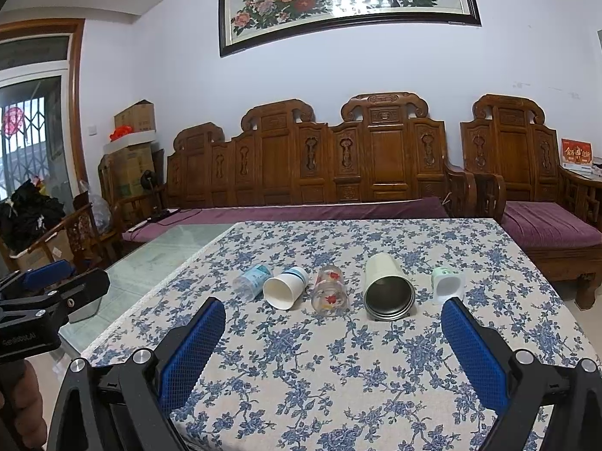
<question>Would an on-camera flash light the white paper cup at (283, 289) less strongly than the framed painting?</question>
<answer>No</answer>
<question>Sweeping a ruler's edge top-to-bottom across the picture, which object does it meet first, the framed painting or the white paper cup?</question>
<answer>The framed painting</answer>
